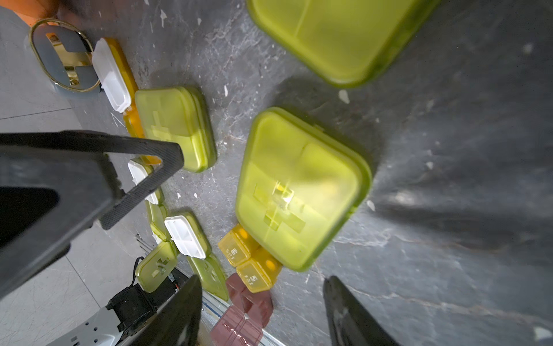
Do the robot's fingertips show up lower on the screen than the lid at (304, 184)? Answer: Yes
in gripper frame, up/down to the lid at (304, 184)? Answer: Up: 4 centimeters
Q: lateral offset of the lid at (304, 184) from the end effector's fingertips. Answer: Right: 2 centimeters
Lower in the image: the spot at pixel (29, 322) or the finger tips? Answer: The spot at pixel (29, 322)
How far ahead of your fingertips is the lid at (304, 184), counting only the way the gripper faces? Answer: 3 centimeters
